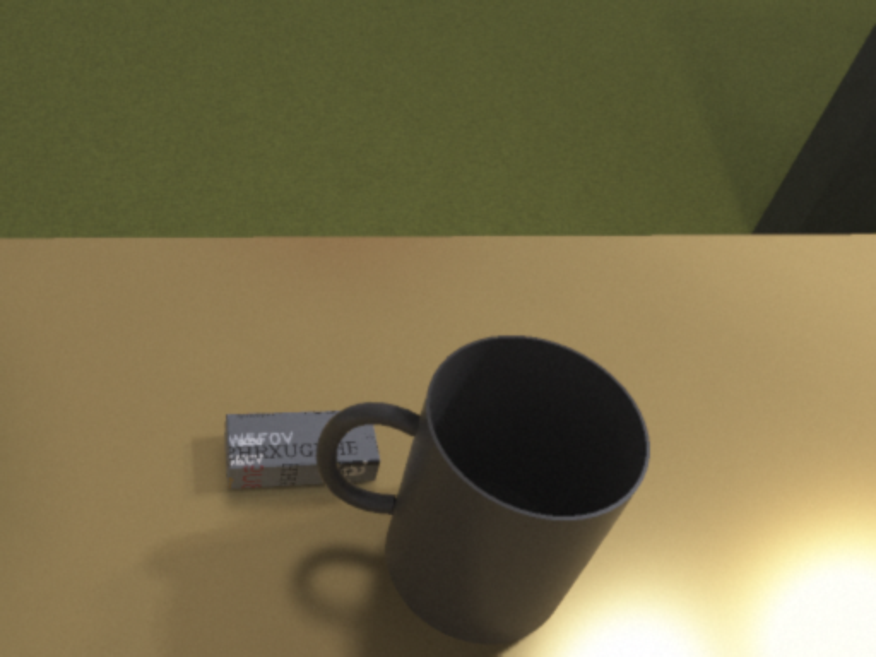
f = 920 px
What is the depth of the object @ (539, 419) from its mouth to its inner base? 109 mm
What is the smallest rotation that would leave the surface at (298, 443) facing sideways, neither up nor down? 90°
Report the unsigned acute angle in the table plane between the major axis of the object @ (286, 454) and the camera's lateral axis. 12°
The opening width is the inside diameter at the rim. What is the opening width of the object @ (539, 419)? 94 mm
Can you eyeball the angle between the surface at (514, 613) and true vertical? 1°
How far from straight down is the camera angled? 46°
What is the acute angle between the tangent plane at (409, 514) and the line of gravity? 1°
